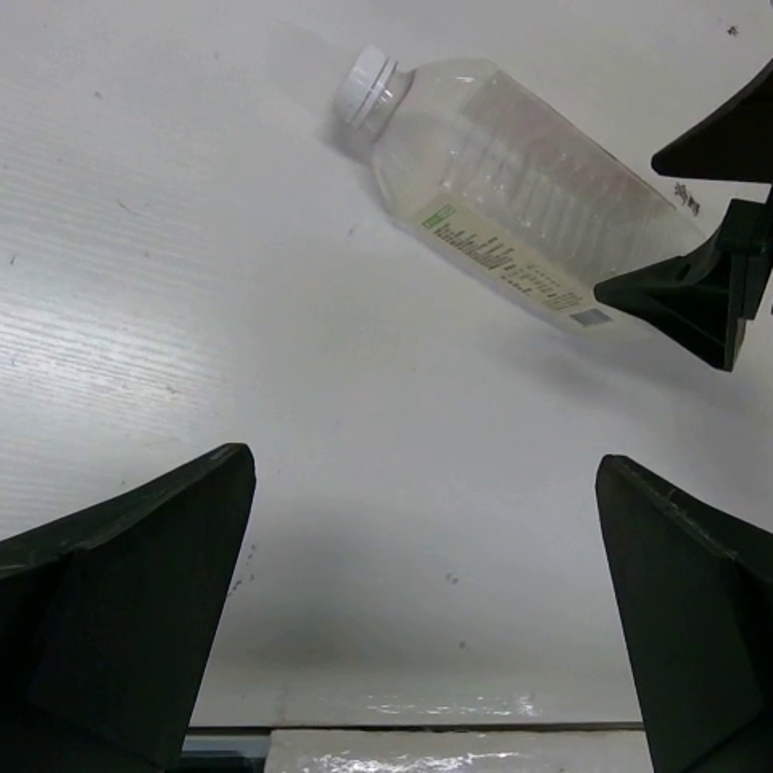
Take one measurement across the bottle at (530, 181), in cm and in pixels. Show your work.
Actual size ≈ 10.2 cm
Endpoints: (463, 268), (574, 126)
Size in pixels = √((574 - 463)² + (268 - 126)²) = 180 px
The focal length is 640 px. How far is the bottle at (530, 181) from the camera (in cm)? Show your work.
Distance = focal length × actual size / size in pixels = 640 × 10.2 / 180 = 36.3 cm
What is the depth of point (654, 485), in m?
0.12
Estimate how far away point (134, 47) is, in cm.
31.7
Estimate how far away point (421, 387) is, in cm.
37.4
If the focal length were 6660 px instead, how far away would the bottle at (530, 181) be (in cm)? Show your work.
Distance = focal length × actual size / size in pixels = 6660 × 10.2 / 180 = 377.4 cm
